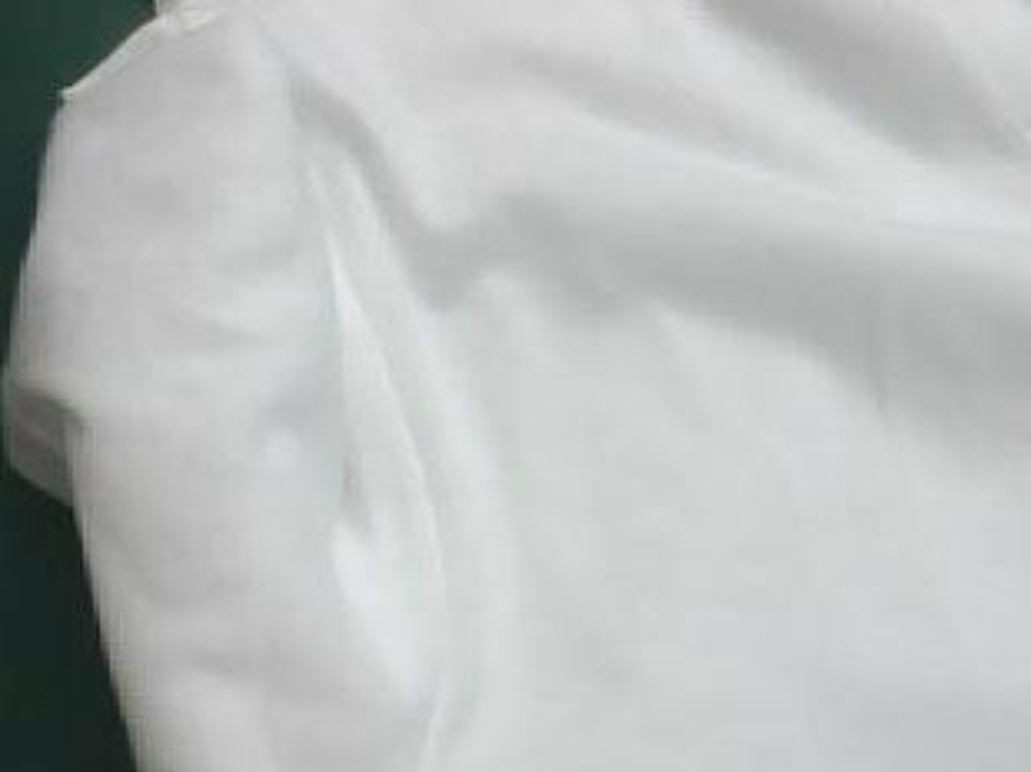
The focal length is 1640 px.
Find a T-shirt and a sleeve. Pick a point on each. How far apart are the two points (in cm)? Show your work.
T-shirt: pixel (749, 414), depth ~ 35.5 cm
Sleeve: pixel (197, 390), depth ~ 31.6 cm
Difference across the image ~ 11.2 cm
Depth difference = 35.5 - 31.6 = 3.9 cm
Straight-line distance = sqrt(difference across the image**2 + depth difference**2) = sqrt(11.2**2 + 3.9**2) = 11.9 cm
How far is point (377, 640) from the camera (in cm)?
32.6
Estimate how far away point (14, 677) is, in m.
0.334
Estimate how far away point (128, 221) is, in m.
0.324
